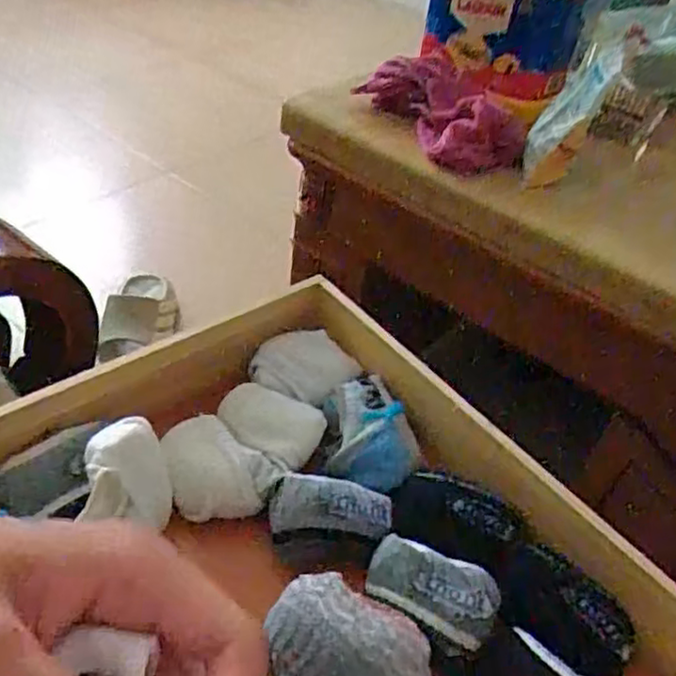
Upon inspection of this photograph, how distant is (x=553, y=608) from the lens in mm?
450

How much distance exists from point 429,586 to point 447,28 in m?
0.75

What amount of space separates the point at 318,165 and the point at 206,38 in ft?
0.64

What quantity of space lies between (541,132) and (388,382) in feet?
1.46

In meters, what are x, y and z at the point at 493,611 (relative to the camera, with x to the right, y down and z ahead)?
(0.097, 0.170, 0.437)

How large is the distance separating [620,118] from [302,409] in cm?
65.6

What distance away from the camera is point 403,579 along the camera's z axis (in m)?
0.45

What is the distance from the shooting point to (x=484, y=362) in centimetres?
81.1

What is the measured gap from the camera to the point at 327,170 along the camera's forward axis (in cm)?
89.1

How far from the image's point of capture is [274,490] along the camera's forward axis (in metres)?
0.50

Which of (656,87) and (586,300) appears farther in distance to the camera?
(656,87)

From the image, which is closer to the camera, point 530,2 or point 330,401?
point 330,401

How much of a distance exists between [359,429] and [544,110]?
1.752ft

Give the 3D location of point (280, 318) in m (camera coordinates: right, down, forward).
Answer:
(-0.049, -0.016, 0.591)

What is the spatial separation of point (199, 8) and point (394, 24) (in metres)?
0.26

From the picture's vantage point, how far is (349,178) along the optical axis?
0.88 m

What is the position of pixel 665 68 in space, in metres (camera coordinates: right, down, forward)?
(0.459, -0.378, 0.985)

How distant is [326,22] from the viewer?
802 mm

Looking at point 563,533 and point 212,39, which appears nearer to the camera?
point 563,533

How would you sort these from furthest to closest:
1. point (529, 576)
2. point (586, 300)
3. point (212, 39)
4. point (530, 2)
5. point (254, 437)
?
point (530, 2) → point (212, 39) → point (586, 300) → point (254, 437) → point (529, 576)

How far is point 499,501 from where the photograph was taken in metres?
0.49

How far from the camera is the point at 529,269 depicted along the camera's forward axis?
744mm

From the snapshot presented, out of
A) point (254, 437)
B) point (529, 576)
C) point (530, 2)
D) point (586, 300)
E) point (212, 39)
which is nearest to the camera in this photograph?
point (529, 576)
